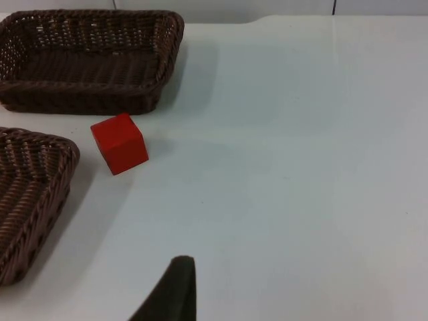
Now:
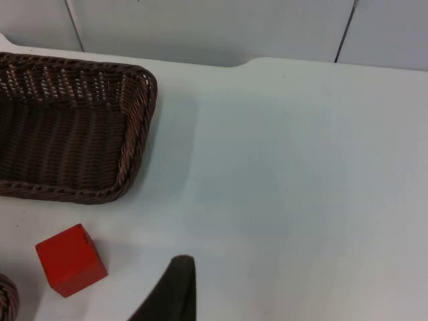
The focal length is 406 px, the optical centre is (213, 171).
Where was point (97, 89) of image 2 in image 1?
[135, 35]
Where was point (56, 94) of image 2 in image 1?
[102, 43]
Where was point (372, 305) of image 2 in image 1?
[379, 167]
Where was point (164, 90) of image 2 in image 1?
[189, 43]
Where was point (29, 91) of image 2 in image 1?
[79, 42]
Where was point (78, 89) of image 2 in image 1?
[120, 36]
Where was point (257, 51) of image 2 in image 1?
[266, 10]
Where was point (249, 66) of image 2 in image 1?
[260, 22]
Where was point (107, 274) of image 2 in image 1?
[148, 159]
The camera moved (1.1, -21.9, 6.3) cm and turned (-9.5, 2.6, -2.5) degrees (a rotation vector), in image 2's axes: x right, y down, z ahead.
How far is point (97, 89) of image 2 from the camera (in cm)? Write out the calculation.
Same point in image 1: (135, 35)
Lens distortion: small
Corrected for the turn = (135, 35) rotated by (9.5, -2.6, 2.5) degrees = (117, -51)
Shift in y = -51 - 89 = -140 px
Pixels from centre = -51 - 171 = -222 px
Depth = (focal length * move down - pixels from centre * move ahead) / shift = (406 * (-21.9) - (-222) * 6.3) / (-140) = (-8891.4 - (-1398.6)) / (-140) = -7492.8 / (-140) = 53.5 cm
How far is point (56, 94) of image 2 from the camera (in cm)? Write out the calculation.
Same point in image 1: (102, 43)
Lens distortion: small
Corrected for the turn = (102, 43) rotated by (9.5, -2.6, 2.5) degrees = (81, -44)
Shift in y = -44 - 94 = -138 px
Pixels from centre = -44 - 171 = -215 px
Depth = (focal length * move down - pixels from centre * move ahead) / shift = (406 * (-21.9) - (-215) * 6.3) / (-138) = (-8891.4 - (-1354.5)) / (-138) = -7536.9 / (-138) = 54.6 cm
